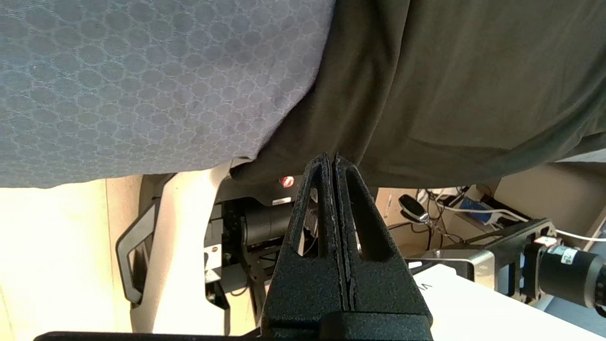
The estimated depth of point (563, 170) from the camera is 1005 millimetres.
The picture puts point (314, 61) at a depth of 145 millimetres.
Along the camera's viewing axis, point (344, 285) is 77 millimetres out.
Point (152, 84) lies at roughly 117 millimetres from the camera.
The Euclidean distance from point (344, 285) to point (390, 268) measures 13 millimetres.
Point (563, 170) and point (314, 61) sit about 1211 millimetres from each other.
